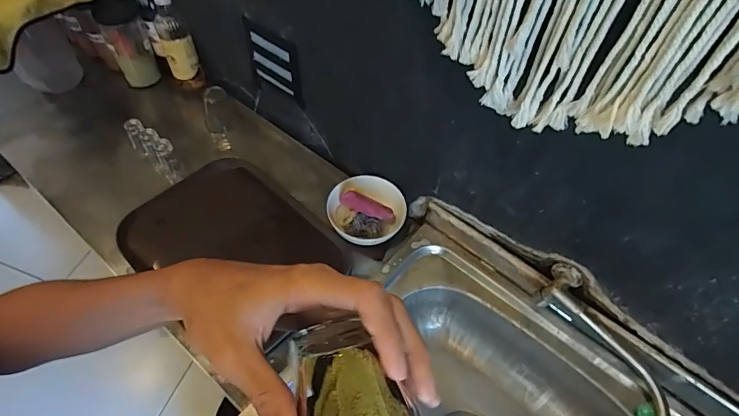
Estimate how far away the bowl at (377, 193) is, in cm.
83.5
